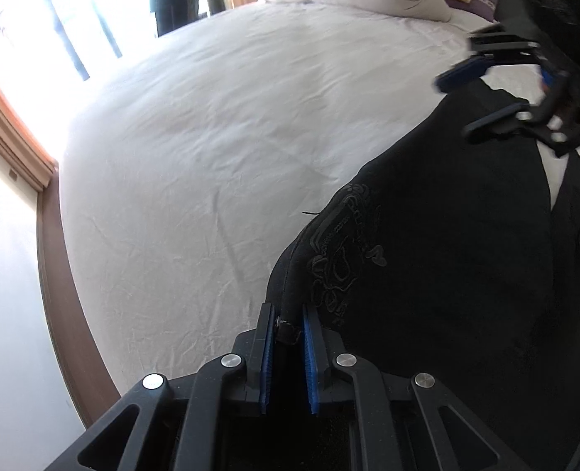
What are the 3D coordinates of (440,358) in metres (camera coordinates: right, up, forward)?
(0.106, -0.085, 0.140)

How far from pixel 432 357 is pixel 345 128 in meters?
0.259

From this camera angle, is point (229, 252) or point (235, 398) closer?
point (235, 398)

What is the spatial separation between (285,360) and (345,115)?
291mm

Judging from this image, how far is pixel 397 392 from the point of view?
0.064 meters

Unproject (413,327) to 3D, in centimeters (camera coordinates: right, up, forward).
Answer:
(8.7, -6.4, 15.5)

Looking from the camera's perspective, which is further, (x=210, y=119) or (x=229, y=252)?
(x=210, y=119)

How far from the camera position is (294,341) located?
0.378 feet

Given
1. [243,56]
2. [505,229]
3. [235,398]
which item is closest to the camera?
[235,398]

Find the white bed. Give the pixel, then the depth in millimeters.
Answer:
(221, 152), 274 millimeters

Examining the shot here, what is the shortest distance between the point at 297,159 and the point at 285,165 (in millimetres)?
15

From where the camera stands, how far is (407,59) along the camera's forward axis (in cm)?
40.2

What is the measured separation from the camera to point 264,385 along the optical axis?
0.072 meters

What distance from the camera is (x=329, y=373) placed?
0.074 meters

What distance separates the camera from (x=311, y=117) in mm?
298

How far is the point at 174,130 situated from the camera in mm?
313

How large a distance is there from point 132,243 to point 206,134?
166 mm

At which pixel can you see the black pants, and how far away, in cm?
[441, 248], 18.3 cm

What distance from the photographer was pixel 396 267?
177 mm
